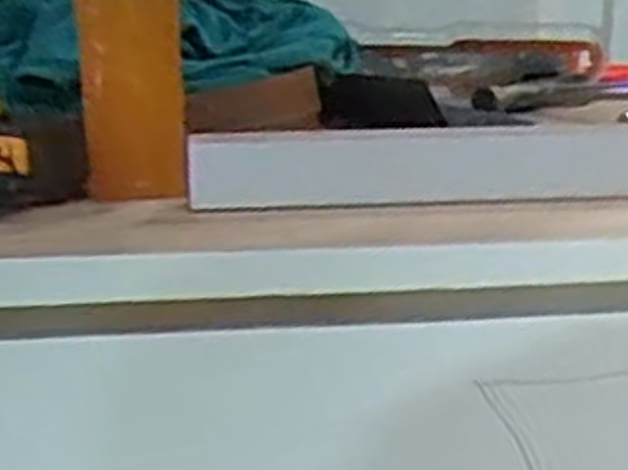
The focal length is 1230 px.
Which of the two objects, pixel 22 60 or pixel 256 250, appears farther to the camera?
pixel 22 60

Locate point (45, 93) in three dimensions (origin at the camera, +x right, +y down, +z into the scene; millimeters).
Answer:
(-155, -82, 732)

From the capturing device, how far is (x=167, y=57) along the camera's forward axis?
0.642 metres

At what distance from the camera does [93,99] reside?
2.069 ft

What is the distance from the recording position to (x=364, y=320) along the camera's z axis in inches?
16.18

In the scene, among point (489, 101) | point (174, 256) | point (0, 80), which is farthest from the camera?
point (489, 101)

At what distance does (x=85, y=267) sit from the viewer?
0.595m

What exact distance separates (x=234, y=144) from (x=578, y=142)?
17.5 centimetres

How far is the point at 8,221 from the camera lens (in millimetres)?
612

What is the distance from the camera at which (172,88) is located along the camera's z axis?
0.643 m

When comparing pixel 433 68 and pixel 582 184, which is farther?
pixel 433 68

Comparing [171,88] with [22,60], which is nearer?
[171,88]

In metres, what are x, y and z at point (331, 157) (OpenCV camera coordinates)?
(0.009, -0.039, 0.620)

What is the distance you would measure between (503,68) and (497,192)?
335mm

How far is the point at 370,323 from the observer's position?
407 millimetres

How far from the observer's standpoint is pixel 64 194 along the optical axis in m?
0.638

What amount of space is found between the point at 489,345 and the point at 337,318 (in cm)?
5.1

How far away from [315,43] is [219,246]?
25.2 cm

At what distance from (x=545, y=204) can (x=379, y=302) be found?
0.212 metres

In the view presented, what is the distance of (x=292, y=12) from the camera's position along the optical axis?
87.9 cm

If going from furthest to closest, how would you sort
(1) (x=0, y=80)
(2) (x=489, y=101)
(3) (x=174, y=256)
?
(2) (x=489, y=101), (1) (x=0, y=80), (3) (x=174, y=256)

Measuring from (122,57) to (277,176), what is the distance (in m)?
0.098

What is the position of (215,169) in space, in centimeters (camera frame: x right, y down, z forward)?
(-4.8, -3.2, 61.3)
